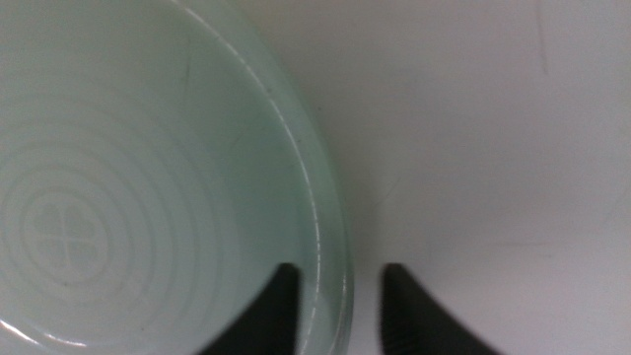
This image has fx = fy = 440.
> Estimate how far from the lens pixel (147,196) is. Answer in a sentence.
The camera is 124 millimeters from pixel (147,196).
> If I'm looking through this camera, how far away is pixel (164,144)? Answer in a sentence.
I'd say 119 millimeters.
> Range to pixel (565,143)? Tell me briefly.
About 109 millimeters from the camera.
